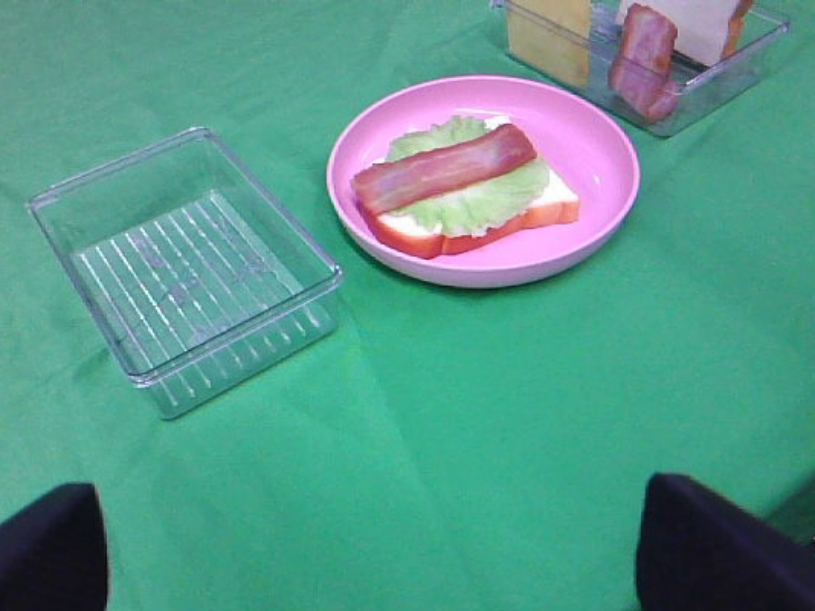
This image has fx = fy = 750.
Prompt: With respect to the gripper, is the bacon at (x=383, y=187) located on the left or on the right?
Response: Right.

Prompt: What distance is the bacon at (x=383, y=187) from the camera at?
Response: 0.514 m.

